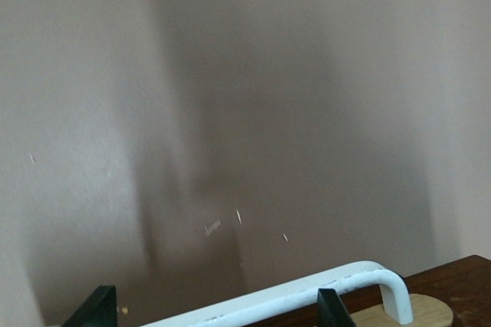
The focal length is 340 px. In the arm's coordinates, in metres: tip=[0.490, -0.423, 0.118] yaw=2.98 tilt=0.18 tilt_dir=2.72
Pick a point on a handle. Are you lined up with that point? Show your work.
Handle: pixel (272, 305)
Going straight down, the gripper lands at: (218, 296)
Gap right in the image: about 0.024 m
Gap up in the image: about -0.002 m
Image right, in the arm's axes = (cos(yaw), sin(yaw)) = (cos(2.98), sin(2.98)) = (-0.987, 0.161)
Image up, in the arm's axes = (-sin(yaw), cos(yaw)) = (-0.161, -0.987)
Move = gap right * image right + gap up * image up = 0.024 * (-0.987, 0.161) + (-0.002) * (-0.161, -0.987) = (-0.023, 0.006) m
New position = tip + move = (0.490, -0.423) + (-0.023, 0.006) = (0.467, -0.417) m
Length of the move = sqrt((-0.023)^2 + 0.006^2) = 0.024 m
Lined up (within 0.02 m)? 0.024 >= 0.02, so no
